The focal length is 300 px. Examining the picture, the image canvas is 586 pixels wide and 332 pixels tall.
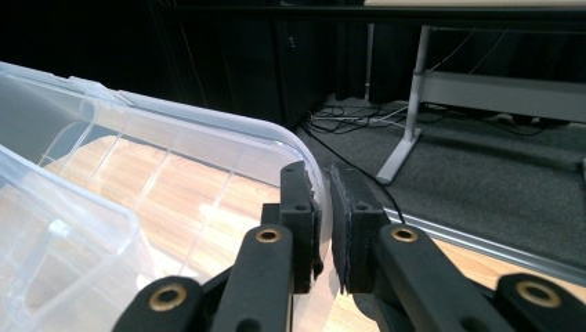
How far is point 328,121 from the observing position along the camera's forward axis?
1.852 metres

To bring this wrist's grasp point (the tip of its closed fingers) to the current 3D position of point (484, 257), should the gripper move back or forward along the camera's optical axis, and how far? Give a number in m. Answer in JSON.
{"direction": "forward", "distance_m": 0.170}

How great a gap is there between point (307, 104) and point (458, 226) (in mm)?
1056

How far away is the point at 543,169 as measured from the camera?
133.5cm

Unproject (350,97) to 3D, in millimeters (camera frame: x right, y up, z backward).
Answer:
(395, 467, -2052)

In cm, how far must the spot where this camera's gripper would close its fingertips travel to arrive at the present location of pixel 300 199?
2.9

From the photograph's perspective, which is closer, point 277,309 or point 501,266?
point 277,309

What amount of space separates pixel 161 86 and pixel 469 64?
150.0 centimetres

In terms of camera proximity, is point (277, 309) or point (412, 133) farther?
point (412, 133)

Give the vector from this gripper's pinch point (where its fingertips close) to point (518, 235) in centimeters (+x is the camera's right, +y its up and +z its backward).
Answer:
(80.8, -24.5, -96.2)

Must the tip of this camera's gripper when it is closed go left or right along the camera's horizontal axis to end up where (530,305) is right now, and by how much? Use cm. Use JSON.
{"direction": "right", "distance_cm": 3.3}

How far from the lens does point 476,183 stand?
1308 millimetres

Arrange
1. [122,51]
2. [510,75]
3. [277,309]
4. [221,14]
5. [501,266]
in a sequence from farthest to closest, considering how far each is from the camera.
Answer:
[510,75] > [122,51] > [221,14] > [501,266] > [277,309]

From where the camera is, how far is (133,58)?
128.1cm

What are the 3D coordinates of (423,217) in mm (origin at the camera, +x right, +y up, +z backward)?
(519, -206, -1186)

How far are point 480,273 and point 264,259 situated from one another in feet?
0.932

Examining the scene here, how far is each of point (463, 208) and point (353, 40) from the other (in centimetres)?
115.5

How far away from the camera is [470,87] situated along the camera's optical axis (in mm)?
1316

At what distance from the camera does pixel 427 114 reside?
182.2 cm

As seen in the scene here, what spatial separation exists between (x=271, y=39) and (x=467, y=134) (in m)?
1.140

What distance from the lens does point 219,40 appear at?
135.5cm

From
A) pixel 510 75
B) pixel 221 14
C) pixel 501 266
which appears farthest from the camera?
pixel 510 75

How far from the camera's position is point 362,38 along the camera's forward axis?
70.18 inches

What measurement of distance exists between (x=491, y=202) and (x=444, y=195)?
175 millimetres

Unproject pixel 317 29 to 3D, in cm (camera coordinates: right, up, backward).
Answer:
(13.7, 75.5, -166.1)

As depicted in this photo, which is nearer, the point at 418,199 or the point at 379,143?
the point at 418,199

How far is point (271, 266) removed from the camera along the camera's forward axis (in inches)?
2.39
